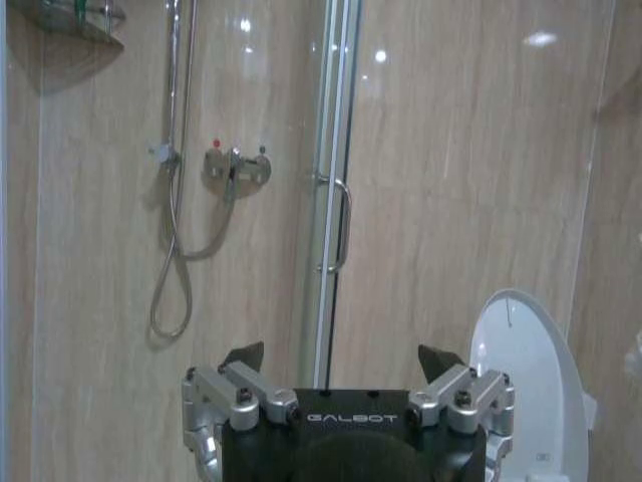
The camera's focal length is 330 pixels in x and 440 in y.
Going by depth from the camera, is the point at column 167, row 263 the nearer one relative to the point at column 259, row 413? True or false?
false

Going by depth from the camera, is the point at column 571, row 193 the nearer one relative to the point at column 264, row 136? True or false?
false

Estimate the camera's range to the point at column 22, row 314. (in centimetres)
The point at column 22, row 314 lies at roughly 90.6 centimetres from the camera.

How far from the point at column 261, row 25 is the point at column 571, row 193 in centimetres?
The 3D distance between the point at column 571, row 193 and the point at column 261, row 25 comes to 125.2 centimetres.

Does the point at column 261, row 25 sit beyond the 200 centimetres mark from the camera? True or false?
false

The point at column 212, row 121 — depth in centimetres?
The distance from the camera to the point at column 212, row 121 is 101.6 centimetres.

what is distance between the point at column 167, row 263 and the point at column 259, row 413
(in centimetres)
The 3D distance between the point at column 167, row 263 and the point at column 259, row 413 comes to 95.3 centimetres.

